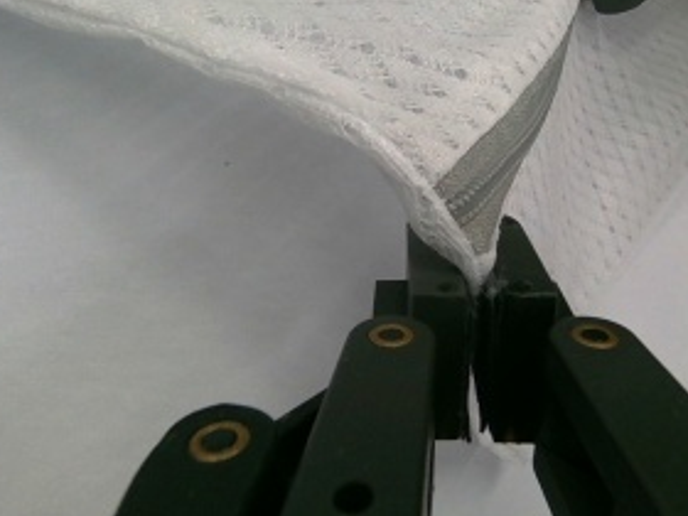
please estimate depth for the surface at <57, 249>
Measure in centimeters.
About 11.5 cm from the camera.
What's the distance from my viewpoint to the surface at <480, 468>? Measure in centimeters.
12.9 cm from the camera.
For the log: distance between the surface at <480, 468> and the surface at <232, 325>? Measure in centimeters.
It comes to 6.9 cm.
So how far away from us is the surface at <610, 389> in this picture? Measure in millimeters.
Close to 60 mm.
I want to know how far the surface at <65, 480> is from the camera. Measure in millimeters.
Somewhere near 106 mm.
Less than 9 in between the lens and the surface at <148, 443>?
Yep
